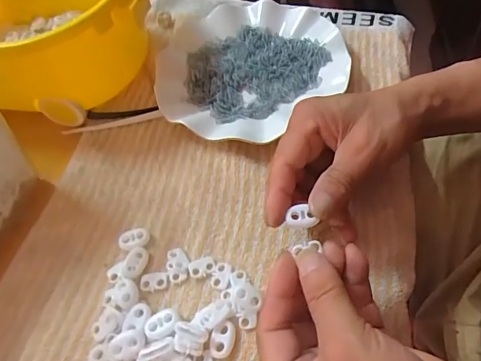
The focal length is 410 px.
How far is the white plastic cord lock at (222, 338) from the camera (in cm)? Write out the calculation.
Opposite edges: (226, 321), (218, 359)
True size ≈ 2.6 cm
Size in the image = √((226 − 218)² + (359 − 321)²) = 39 px
Depth = focal length × true size / size in the image = 410 × 2.6 / 39 = 27.3 cm
